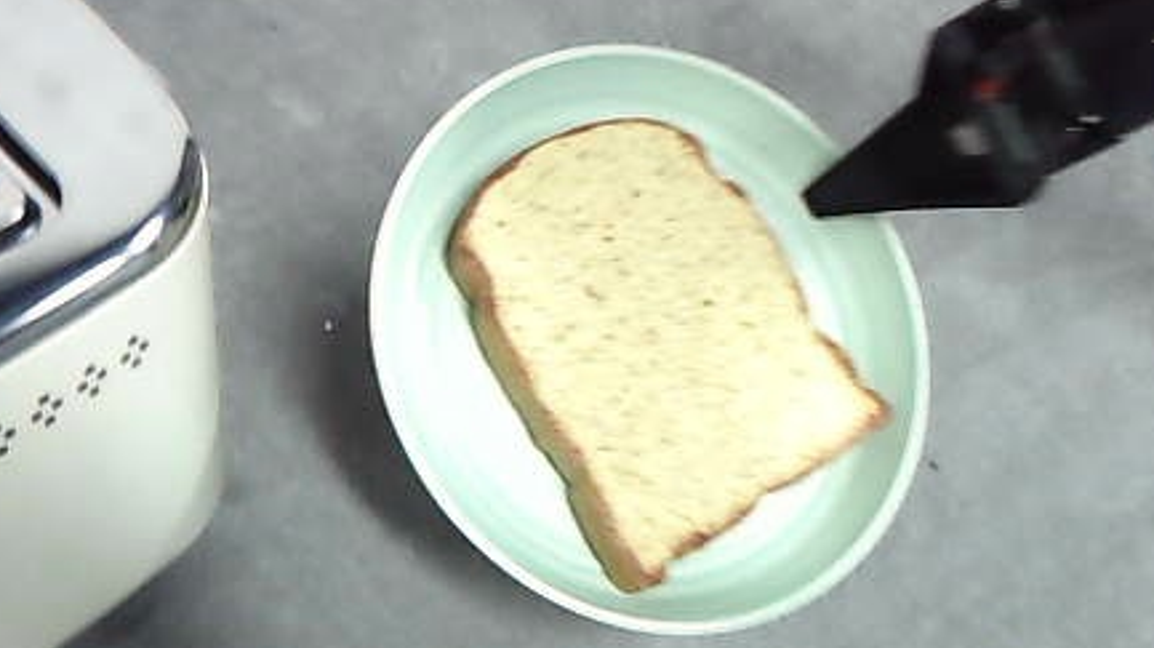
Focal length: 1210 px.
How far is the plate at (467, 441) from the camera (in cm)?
42.4
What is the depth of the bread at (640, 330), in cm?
45.1
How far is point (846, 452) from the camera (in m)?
0.459
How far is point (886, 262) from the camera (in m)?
0.464
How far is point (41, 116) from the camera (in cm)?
29.6
